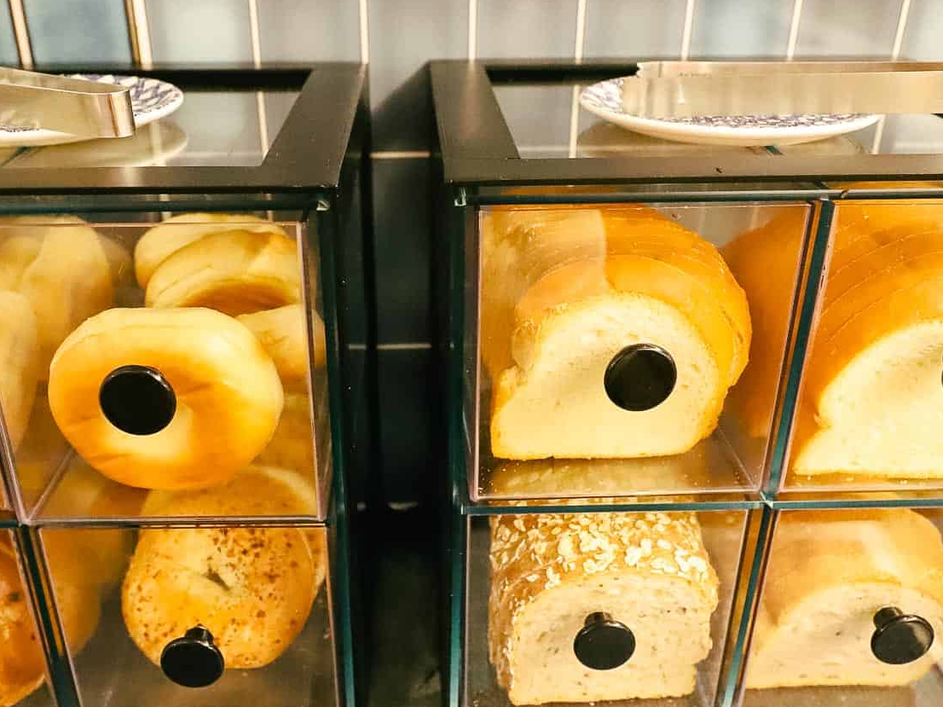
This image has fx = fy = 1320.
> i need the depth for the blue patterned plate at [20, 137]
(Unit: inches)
26.5 in
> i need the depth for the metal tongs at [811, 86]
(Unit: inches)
25.8 in
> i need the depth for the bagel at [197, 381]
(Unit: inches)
24.6 in
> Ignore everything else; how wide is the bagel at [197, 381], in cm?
11.1 cm
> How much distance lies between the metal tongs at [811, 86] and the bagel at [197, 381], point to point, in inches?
13.3 in
